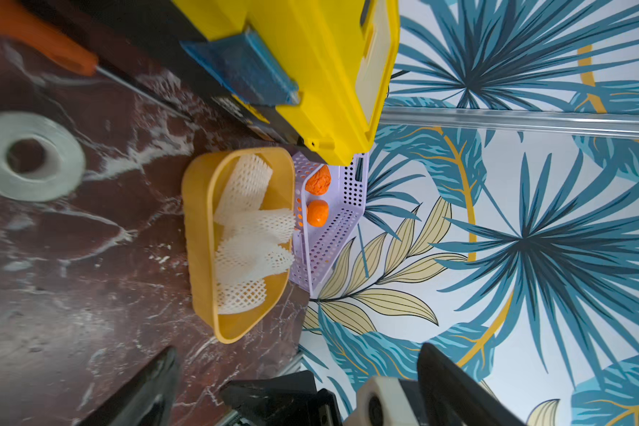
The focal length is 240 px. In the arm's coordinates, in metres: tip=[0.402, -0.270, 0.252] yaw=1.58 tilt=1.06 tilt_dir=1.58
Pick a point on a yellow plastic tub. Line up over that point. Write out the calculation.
Yellow plastic tub: pixel (200, 239)
Spot straight below the gripper: (49, 218)
Gap right in the picture ≈ 0.094 m
Gap up in the picture ≈ -0.055 m
Picture right, in the arm's axes = (cos(yaw), sin(yaw)) = (cos(1.58), sin(1.58)) = (-0.009, 1.000)
Picture up, in the arm's axes = (-sin(yaw), cos(yaw)) = (-1.000, -0.009)
Move = gap right × picture right + gap up × picture up = 0.094 × (-0.009, 1.000) + (-0.055) × (-1.000, -0.009) = (0.054, 0.094) m
Goal = tip + move = (0.402, -0.270) + (0.054, 0.094) = (0.456, -0.176) m
Length of the move = √(0.054² + 0.094²) = 0.108 m
Lined up already (within 0.02 m)? 0.108 ≥ 0.02, so no
